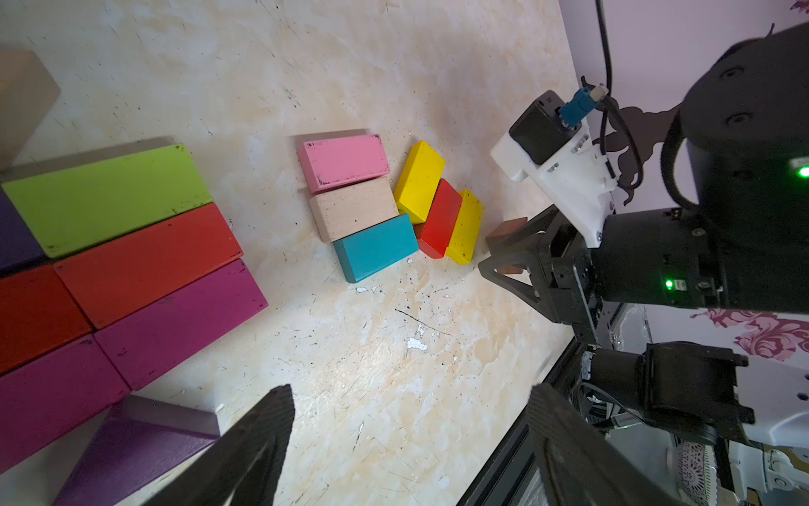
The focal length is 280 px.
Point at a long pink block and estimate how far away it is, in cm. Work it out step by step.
Location: (164, 332)
Edge pixels: (166, 296), (200, 349)
Size in the image = sqrt((200 - 166)^2 + (349 - 296)^2) = 63 px
Actual size: about 2.8 cm
Distance = focal length * actual size / size in the image = 280 * 2.8 / 63 = 12.4 cm
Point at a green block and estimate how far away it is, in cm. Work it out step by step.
Location: (80, 206)
Edge pixels: (100, 162), (117, 236)
Size in the image = sqrt((117 - 100)^2 + (236 - 162)^2) = 76 px
Actual size: about 3.1 cm
Distance = focal length * actual size / size in the image = 280 * 3.1 / 76 = 11.4 cm
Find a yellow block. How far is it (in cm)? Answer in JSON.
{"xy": [417, 185], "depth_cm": 22.9}
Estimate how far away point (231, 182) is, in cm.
16.3
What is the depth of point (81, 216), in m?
0.116
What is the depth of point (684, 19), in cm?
45.6
